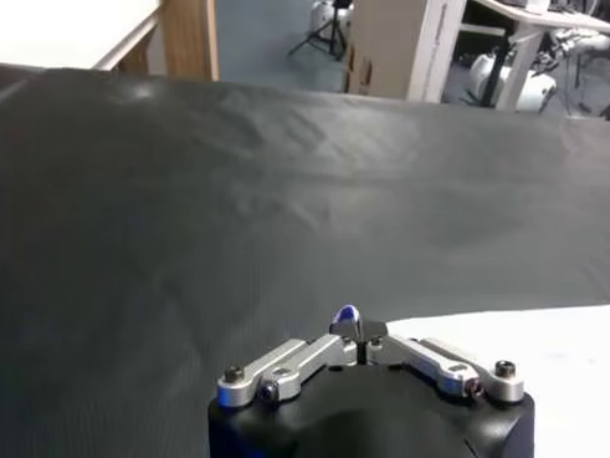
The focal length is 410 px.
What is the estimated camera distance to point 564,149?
47.6cm

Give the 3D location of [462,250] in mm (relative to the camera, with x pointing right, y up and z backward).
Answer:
(127, -17, -319)

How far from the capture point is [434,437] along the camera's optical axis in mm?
117

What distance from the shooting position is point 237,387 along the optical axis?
15.2 cm

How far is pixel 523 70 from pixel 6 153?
61.01 inches

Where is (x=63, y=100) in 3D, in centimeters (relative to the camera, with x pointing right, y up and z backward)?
(-25.3, 13.6, -45.2)

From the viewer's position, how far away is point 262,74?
9.270ft

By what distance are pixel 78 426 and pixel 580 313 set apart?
313 millimetres

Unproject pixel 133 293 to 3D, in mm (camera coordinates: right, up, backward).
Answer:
(-106, -40, -263)

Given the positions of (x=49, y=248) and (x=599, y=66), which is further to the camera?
(x=599, y=66)

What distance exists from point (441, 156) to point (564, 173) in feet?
0.468

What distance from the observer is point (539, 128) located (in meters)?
0.517

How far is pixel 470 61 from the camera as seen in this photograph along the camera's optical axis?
3492 mm

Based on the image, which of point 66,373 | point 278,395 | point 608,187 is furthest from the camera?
point 608,187

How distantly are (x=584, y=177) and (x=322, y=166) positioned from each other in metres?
0.298

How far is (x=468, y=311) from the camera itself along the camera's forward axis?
0.890 feet

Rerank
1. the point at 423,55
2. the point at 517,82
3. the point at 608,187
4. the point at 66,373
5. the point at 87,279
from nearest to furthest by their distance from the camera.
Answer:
1. the point at 66,373
2. the point at 87,279
3. the point at 608,187
4. the point at 423,55
5. the point at 517,82

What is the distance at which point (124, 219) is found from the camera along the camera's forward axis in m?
0.316

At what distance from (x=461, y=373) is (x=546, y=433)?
133 millimetres

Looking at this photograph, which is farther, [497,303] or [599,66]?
[599,66]

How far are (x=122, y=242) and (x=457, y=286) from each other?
0.241 meters

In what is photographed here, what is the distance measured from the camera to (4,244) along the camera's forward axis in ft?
0.940

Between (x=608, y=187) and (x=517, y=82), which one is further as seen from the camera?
(x=517, y=82)
